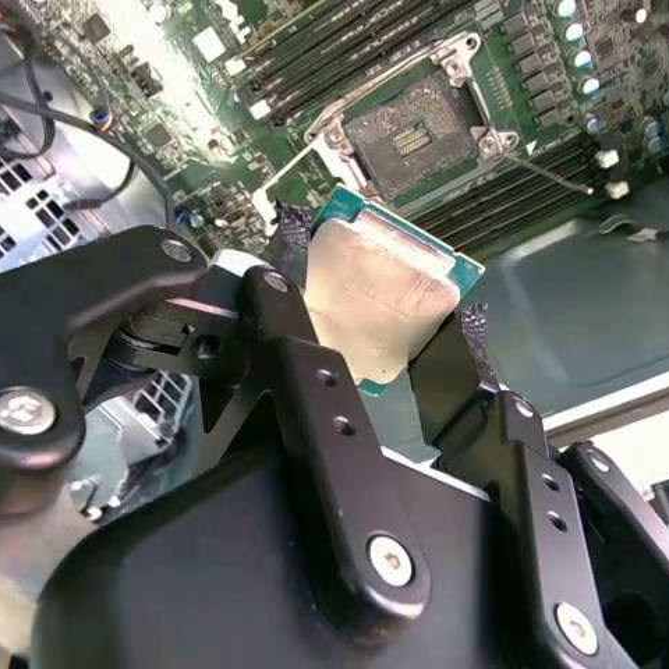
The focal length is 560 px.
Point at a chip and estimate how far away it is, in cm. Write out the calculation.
Location: (410, 138)
Endpoints: (363, 161), (460, 113)
Span in the image = sqrt((460 - 363)**2 + (161 - 113)**2) = 108 px
Physical span ~ 5.8 cm
Distance = focal length * physical span / span in the image = 560 * 5.8 / 108 = 30.1 cm
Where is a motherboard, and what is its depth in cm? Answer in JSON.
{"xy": [494, 119], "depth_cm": 29.8}
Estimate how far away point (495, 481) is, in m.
0.098
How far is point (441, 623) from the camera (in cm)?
6.6
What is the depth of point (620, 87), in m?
0.287
